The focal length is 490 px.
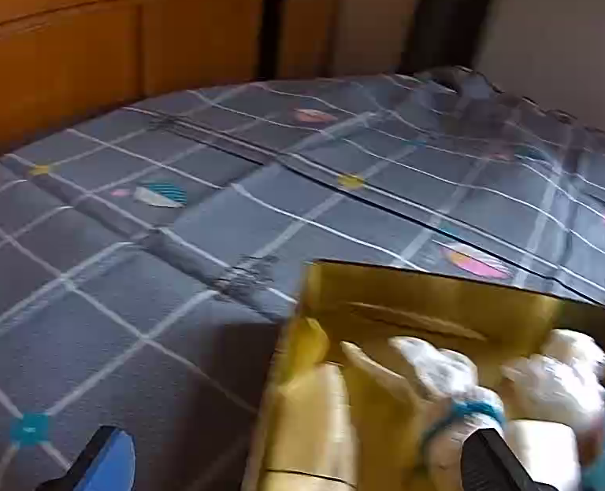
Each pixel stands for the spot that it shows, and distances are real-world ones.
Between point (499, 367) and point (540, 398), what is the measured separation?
63mm

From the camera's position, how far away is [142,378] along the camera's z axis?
294 millimetres

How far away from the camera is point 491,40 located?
3.158 ft

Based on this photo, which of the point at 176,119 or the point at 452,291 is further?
the point at 176,119

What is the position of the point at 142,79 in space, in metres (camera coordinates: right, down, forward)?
(-0.310, -0.331, 0.875)

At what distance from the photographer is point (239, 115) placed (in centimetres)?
69.8

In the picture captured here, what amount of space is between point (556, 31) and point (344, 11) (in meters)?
0.694

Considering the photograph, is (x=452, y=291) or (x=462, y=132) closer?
(x=452, y=291)

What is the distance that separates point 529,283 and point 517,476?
381mm

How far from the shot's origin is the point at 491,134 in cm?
74.6

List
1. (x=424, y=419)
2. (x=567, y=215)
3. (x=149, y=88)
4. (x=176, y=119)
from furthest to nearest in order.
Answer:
(x=149, y=88) → (x=176, y=119) → (x=567, y=215) → (x=424, y=419)

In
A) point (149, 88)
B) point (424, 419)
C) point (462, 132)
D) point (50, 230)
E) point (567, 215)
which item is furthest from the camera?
point (149, 88)

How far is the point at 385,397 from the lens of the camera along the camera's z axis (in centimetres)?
30.3

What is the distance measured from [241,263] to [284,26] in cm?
95.8

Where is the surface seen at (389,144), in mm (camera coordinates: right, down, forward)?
(121, -142, 659)

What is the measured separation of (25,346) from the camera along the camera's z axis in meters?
0.301

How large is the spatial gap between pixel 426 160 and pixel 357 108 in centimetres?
18.6

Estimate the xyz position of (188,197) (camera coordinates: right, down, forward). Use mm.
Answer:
(-118, -52, 494)

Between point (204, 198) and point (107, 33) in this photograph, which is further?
point (107, 33)

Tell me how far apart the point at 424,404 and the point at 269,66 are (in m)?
1.097

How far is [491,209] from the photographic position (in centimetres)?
52.9

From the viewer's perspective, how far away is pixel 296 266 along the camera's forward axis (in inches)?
16.28

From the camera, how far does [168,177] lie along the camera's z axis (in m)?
0.527
